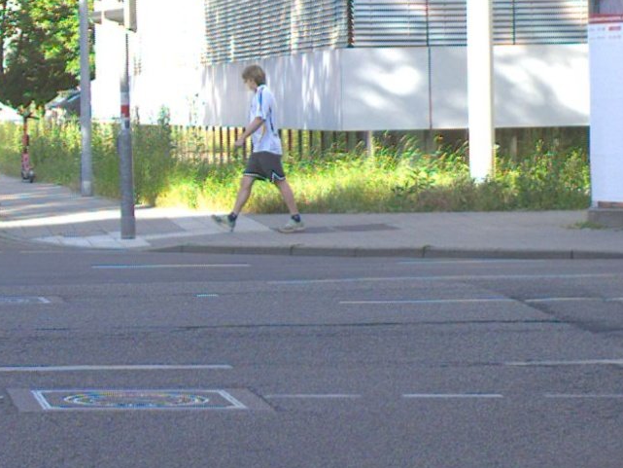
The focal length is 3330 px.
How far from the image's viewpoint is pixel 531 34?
47.3 m

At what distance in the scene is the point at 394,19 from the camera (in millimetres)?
47077

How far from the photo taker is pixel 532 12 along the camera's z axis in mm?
47328

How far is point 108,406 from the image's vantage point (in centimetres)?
1664

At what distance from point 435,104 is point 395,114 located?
0.59m

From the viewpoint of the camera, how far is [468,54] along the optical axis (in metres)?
47.1

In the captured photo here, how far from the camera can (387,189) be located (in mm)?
41115

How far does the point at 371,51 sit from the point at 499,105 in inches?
77.7

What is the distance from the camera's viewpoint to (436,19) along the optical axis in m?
47.1

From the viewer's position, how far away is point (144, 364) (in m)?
19.1

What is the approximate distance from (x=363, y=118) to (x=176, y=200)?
4243mm

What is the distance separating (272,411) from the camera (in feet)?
53.4

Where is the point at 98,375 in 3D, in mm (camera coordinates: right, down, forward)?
(-1175, 773, 18359)

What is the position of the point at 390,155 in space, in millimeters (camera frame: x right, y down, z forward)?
(973, -964, 41069)

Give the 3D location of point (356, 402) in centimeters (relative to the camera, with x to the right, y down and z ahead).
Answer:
(23, 84, 1682)
